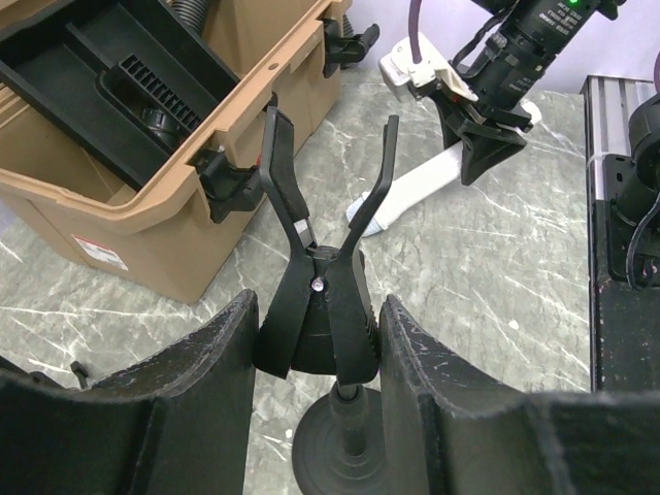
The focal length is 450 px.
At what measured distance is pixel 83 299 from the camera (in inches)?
19.91

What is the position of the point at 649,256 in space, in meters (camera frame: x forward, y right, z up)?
(0.465, 0.343, -0.009)

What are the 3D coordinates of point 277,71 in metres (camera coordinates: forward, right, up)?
(0.445, -0.051, 0.175)

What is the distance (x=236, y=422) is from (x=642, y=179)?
49.8 centimetres

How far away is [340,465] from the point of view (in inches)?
14.41

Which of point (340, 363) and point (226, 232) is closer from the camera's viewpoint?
point (340, 363)

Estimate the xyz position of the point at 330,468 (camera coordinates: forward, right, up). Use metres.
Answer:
(0.366, 0.001, -0.183)

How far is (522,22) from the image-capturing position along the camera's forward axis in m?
0.361

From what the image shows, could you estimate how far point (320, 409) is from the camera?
404 millimetres

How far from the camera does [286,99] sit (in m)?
0.522

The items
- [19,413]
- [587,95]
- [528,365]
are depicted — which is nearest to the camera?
[19,413]

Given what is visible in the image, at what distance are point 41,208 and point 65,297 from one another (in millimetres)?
130

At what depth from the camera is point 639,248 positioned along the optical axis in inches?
18.46

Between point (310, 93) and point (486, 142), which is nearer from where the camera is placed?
point (486, 142)

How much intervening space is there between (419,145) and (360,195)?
0.125 metres

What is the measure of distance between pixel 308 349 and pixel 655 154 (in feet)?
1.439

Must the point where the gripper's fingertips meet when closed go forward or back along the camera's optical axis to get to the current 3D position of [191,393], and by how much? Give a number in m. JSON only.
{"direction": "back", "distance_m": 0.080}

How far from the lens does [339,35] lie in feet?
1.823

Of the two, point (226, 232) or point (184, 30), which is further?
point (184, 30)

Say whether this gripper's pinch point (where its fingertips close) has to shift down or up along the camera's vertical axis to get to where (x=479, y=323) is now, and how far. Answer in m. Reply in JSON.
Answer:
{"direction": "down", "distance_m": 0.059}

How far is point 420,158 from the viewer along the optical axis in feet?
1.990

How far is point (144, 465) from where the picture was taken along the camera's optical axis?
2.27 inches

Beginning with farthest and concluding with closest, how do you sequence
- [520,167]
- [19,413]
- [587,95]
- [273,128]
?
1. [587,95]
2. [520,167]
3. [273,128]
4. [19,413]

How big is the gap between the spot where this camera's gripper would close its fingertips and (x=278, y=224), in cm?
41.0

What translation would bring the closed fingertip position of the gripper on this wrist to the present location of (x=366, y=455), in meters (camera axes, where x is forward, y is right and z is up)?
(0.219, 0.033, -0.155)

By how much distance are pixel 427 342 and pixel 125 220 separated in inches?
11.81

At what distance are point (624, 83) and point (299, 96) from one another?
512 mm
